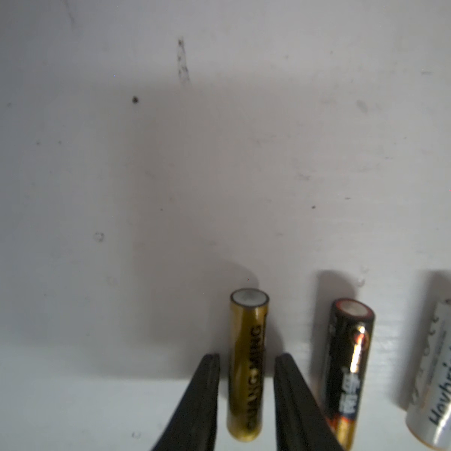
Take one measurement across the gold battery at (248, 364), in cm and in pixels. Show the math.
True span ≈ 1.1 cm
Endpoints: (230, 364), (263, 365)
Span in the image = sqrt((263 - 230)^2 + (365 - 364)^2) = 33 px
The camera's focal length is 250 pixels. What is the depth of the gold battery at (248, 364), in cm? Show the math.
Distance from the camera = focal length * true span / span in the image = 250 * 1.1 / 33 = 8.3 cm
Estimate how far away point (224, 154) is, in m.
0.08
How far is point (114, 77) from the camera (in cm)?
7.9
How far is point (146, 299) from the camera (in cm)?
9.2
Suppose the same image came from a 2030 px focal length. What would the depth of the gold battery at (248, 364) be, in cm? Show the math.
Distance from the camera = focal length * true span / span in the image = 2030 * 1.1 / 33 = 67.7 cm
